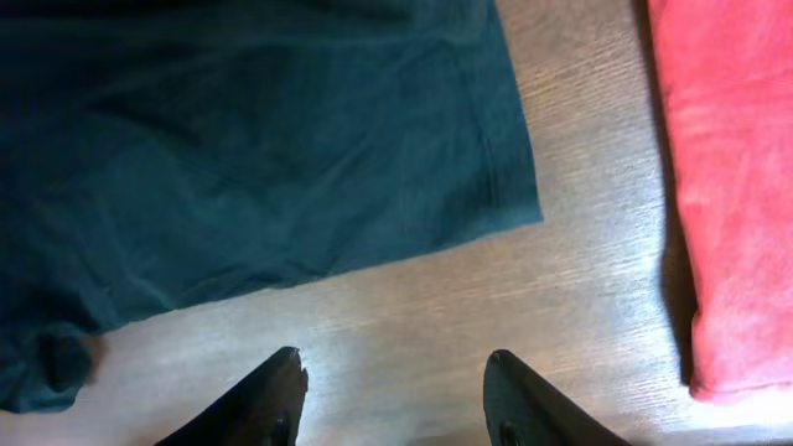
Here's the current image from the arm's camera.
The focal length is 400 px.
The cloth @ x=257, y=144 closer than 4 in to the fingertips? True or false?
false

What left/right and up/down correction puts the red garment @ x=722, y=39 dead ahead of the jaws?
5.3 in right and 2.8 in up should do it.

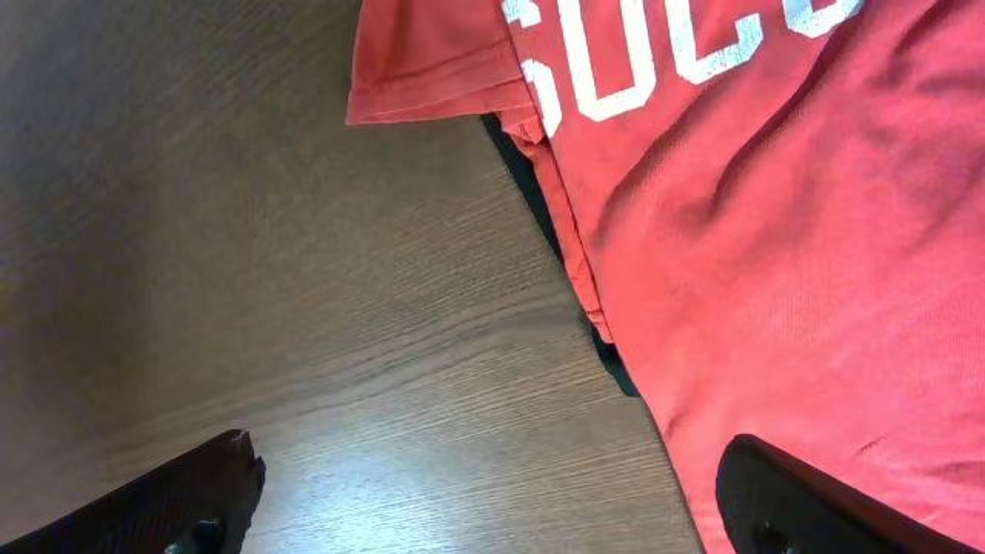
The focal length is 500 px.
The red T-shirt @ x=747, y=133 closer than 2 in to the fingertips? True or false?
false

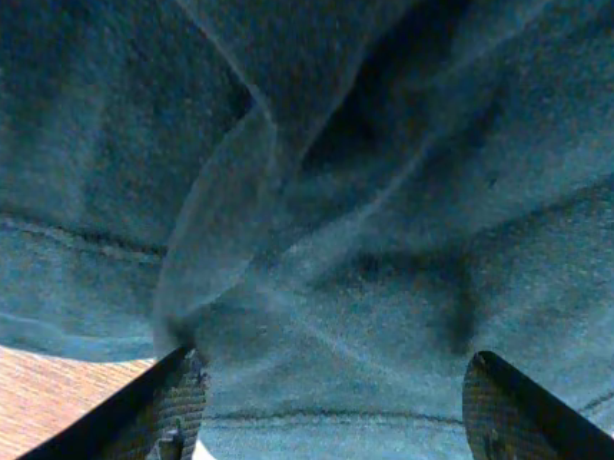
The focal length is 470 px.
The grey garment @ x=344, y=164 closer than 1 in to the fingertips? True or false?
false

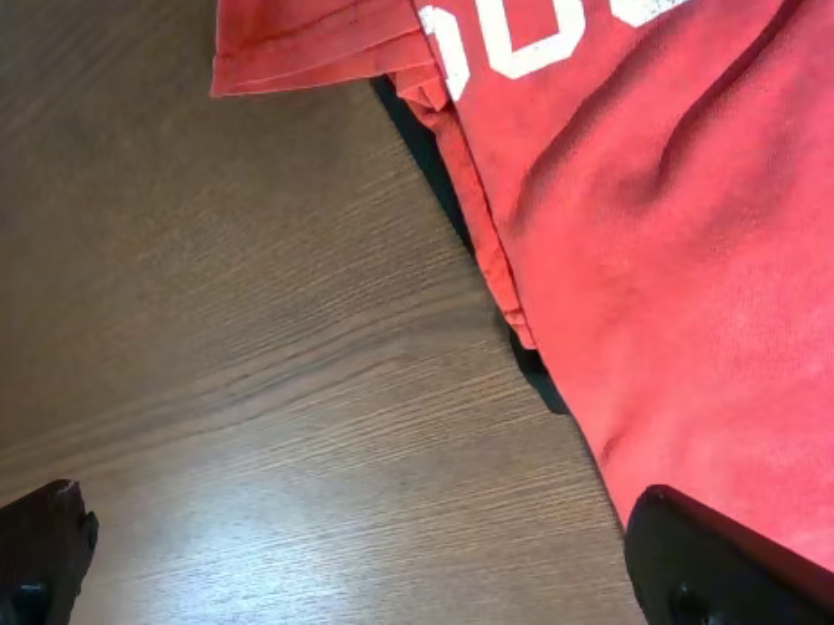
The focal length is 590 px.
The red T-shirt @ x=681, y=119 closer than 2 in to the fingertips? True or false?
false

